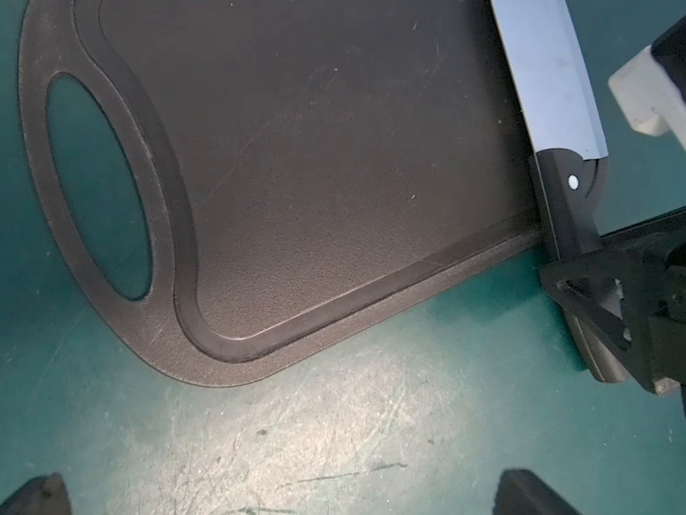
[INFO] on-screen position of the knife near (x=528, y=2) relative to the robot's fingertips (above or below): above
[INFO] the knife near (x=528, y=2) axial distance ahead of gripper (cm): 21.8
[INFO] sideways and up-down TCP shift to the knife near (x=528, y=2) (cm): right: 14.0, up: 7.5
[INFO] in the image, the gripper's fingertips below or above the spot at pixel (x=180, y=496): above
